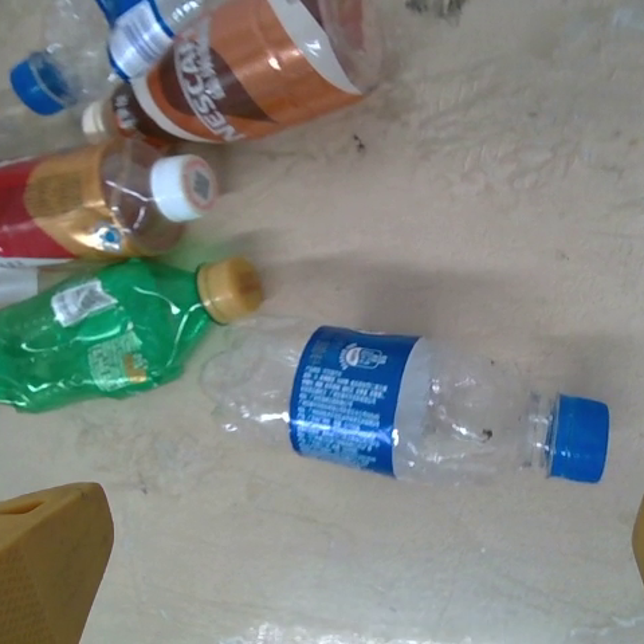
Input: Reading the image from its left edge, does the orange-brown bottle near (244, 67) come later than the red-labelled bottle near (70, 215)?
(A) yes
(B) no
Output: A
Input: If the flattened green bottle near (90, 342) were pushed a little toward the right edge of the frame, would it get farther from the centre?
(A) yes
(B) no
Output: B
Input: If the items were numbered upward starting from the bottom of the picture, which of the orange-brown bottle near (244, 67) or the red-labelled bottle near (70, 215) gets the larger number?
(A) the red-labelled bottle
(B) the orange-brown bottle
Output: B
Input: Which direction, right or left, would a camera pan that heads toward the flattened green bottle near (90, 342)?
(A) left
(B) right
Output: A
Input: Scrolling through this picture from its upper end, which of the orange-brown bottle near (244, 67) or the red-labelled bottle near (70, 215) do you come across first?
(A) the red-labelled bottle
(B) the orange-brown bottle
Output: B
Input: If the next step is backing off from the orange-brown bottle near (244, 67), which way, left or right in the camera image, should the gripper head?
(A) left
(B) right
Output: B
